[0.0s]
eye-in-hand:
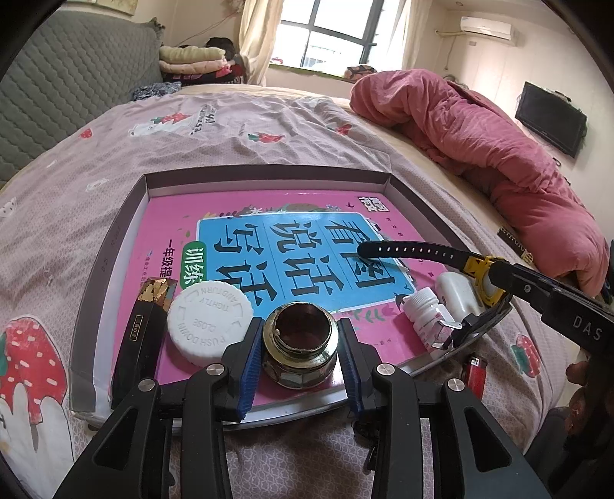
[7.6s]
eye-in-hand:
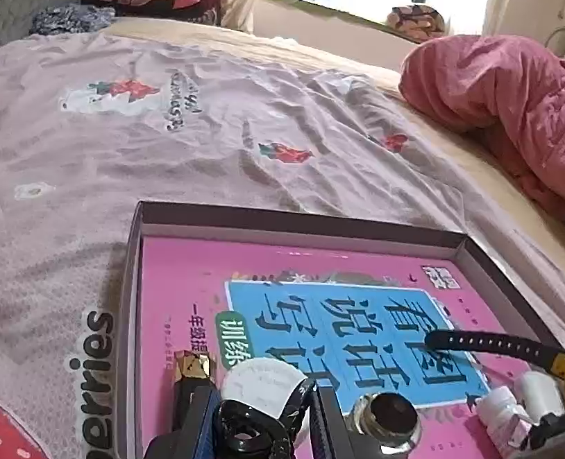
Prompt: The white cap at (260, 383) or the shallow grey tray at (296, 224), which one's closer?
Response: white cap

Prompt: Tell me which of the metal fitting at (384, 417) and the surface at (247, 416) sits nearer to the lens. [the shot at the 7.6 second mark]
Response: surface at (247, 416)

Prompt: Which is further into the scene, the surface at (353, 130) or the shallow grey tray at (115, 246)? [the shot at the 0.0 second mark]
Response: surface at (353, 130)

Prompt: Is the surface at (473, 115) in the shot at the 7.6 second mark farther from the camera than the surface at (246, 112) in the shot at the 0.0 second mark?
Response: Yes.

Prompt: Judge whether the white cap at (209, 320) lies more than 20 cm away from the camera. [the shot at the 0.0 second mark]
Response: No.

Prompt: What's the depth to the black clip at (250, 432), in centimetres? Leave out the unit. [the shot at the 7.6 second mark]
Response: 10.9

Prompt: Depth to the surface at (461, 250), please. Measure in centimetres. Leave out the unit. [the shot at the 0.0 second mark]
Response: 17.4

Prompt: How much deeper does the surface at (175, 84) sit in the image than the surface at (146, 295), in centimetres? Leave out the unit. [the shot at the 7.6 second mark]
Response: 41.4

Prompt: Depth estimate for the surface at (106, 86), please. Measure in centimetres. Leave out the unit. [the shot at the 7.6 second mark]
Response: 61.1

